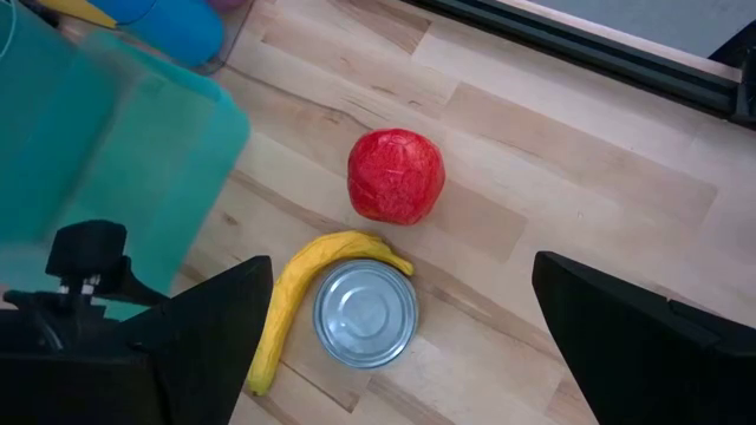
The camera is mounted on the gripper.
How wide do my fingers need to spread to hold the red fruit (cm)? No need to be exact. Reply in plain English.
Looks like 7 centimetres.
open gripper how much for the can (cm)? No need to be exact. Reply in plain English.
Approximately 8 centimetres.
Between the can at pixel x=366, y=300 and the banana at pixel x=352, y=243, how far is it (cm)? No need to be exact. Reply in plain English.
Around 5 centimetres, point to point.
